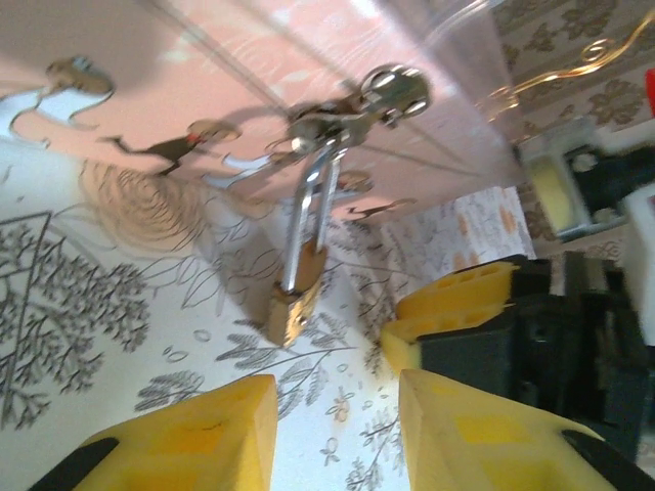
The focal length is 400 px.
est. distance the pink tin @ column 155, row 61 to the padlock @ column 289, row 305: 0.07 metres.
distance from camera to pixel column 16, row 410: 0.08 metres.
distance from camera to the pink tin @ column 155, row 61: 0.07 metres.
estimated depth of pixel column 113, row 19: 0.06 metres.
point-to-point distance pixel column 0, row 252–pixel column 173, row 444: 0.06 metres.
